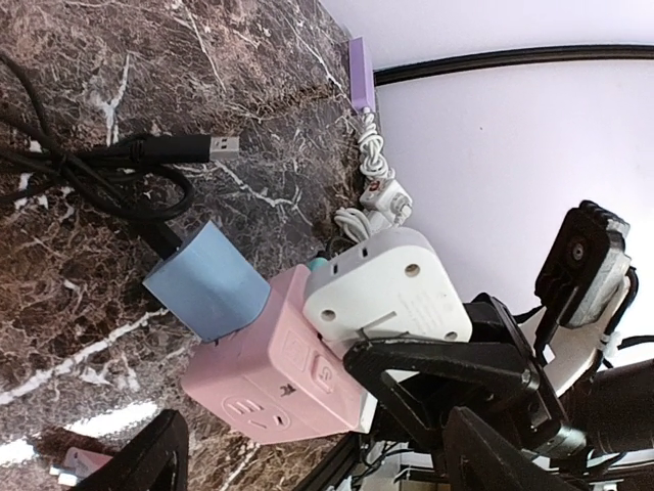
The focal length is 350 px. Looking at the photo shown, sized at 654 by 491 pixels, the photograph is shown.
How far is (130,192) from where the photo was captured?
0.662 ft

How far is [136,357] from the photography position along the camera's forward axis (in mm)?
196

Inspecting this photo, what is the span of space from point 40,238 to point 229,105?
203 millimetres

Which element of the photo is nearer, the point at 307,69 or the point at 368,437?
the point at 307,69

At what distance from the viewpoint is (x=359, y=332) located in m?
0.135

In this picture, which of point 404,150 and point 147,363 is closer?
point 147,363

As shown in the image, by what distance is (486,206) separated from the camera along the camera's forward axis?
72.0cm

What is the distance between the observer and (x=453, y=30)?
0.613 m

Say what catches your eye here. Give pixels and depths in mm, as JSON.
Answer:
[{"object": "white plug", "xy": [383, 286], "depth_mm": 124}, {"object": "blue plug", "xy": [204, 281], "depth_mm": 131}, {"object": "socket", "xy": [276, 384], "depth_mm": 121}]

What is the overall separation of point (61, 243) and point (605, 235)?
0.264 metres

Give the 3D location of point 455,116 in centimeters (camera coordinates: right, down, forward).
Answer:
(32.6, -31.0, 75.2)

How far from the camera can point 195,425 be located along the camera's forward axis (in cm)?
23.3

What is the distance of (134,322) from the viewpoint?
0.198 metres

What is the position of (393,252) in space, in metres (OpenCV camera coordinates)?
(0.026, 0.002, 0.117)

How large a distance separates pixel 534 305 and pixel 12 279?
84.1 cm

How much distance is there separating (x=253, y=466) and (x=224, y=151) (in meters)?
0.290

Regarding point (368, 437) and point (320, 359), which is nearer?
point (320, 359)

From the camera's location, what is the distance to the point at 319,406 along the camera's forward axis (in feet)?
0.415
